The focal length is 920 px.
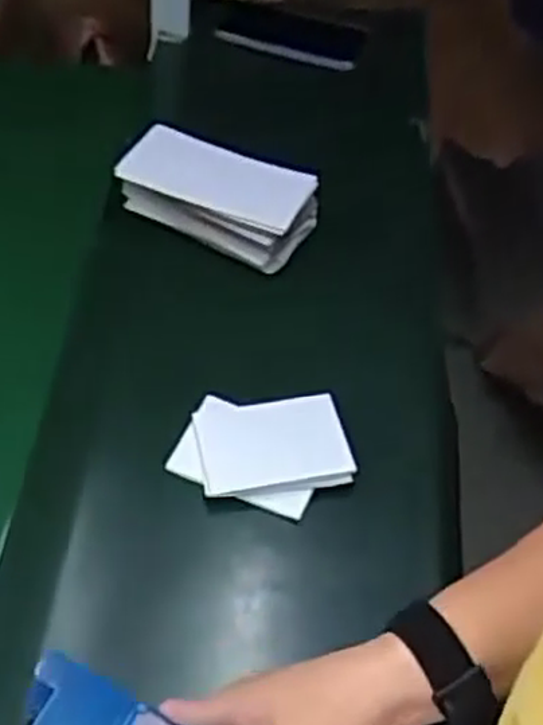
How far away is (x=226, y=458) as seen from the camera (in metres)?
0.65

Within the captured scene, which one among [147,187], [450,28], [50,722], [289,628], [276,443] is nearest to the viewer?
[50,722]

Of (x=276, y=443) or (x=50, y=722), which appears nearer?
(x=50, y=722)

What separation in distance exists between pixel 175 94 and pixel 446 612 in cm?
75.6

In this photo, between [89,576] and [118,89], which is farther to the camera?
[118,89]

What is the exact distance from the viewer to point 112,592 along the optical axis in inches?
24.35

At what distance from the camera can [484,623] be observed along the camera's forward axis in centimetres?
41.2

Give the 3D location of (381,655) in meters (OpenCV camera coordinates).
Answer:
(0.049, 0.133, 0.410)

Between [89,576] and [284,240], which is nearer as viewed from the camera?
[89,576]

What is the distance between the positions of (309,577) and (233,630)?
6.6cm

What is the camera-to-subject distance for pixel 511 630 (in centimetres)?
40.9

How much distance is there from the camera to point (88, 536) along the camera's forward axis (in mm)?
645

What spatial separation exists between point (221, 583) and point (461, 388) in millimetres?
1243

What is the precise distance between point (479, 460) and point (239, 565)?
1.19 m

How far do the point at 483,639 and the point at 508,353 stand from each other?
3.459 ft

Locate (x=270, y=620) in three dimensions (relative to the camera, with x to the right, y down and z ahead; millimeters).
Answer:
(-1, 171, 596)

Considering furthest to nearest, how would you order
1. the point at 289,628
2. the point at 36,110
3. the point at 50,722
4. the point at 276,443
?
1. the point at 36,110
2. the point at 276,443
3. the point at 289,628
4. the point at 50,722

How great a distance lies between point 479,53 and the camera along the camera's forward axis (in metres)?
1.79

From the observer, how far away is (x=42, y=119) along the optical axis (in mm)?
969

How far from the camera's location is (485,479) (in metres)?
1.72

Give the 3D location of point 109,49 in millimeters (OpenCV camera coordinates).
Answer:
(-209, -397, 1196)

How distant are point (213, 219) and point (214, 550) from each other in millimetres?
289

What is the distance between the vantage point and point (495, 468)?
172.7 centimetres
